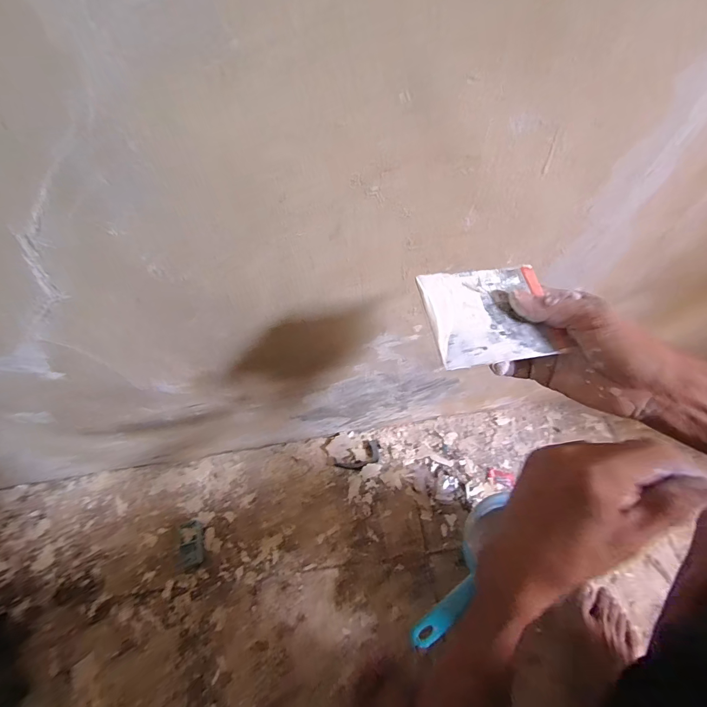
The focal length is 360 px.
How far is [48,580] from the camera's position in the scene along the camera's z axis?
0.652m

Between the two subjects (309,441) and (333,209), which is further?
(309,441)

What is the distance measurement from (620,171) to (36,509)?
1086mm

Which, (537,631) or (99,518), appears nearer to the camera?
(537,631)

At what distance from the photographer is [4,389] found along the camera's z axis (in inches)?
16.91

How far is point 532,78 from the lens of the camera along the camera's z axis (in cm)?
24.2

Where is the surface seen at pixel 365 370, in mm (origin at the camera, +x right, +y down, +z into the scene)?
(17, 25, 524)

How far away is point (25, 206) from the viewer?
266mm

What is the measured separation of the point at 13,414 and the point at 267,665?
523 mm

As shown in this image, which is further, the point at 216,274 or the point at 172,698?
the point at 172,698

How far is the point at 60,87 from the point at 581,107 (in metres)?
0.342

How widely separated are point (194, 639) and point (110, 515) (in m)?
0.291

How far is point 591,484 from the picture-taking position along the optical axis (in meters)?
0.203

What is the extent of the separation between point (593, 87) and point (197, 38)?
10.26 inches

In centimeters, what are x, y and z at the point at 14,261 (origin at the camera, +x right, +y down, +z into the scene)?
(-28.1, -7.6, 30.0)

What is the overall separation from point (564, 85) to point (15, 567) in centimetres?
106.1

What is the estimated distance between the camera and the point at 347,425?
2.333 feet

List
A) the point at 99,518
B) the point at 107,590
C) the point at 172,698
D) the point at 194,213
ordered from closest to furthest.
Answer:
the point at 194,213, the point at 172,698, the point at 107,590, the point at 99,518

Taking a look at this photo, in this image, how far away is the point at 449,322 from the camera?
10.55 inches

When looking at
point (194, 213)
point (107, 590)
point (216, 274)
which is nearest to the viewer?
point (194, 213)

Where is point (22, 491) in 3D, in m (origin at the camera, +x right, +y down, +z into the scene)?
(-0.687, 0.286, 0.749)

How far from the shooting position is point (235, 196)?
0.281 m

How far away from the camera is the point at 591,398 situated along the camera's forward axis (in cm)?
27.3
